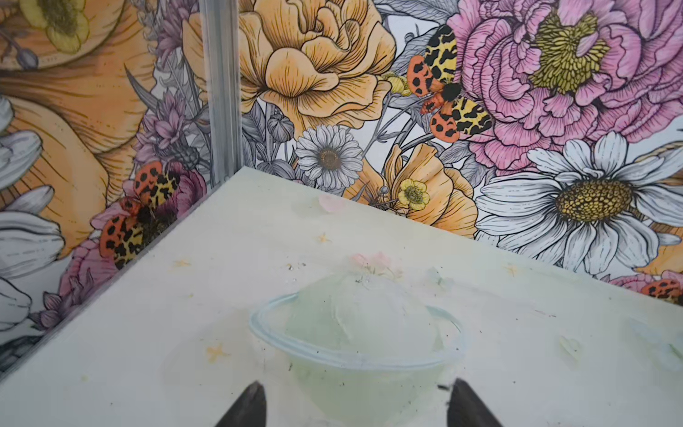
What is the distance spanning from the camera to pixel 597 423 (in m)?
0.328

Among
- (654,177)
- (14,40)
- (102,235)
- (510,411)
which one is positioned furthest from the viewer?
(654,177)

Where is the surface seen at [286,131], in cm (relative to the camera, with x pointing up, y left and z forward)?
(13.9, 9.9, 57.4)

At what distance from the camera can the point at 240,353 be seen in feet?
1.091

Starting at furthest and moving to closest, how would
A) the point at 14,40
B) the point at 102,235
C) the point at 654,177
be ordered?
the point at 654,177
the point at 102,235
the point at 14,40

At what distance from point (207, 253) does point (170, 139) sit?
0.172m

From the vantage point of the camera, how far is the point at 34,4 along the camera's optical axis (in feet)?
0.908

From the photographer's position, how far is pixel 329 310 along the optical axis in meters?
0.392

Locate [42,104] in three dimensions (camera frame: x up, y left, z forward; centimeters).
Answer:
(9.2, 27.2, 30.0)

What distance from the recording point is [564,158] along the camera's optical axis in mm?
462

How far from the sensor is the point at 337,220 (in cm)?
53.6

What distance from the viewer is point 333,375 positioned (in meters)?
0.328

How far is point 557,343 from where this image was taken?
0.406 metres

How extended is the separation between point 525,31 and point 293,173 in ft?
1.405

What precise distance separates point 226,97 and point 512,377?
578mm

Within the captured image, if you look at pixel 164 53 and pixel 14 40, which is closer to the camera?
pixel 14 40

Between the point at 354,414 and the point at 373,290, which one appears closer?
the point at 354,414

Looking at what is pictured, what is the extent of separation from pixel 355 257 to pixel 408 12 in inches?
13.13

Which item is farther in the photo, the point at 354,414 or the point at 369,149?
the point at 369,149

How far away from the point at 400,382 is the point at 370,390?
36 millimetres

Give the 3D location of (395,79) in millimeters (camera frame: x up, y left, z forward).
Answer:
(192, -85, 477)

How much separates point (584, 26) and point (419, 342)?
1.411 ft

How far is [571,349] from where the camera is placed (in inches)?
15.89
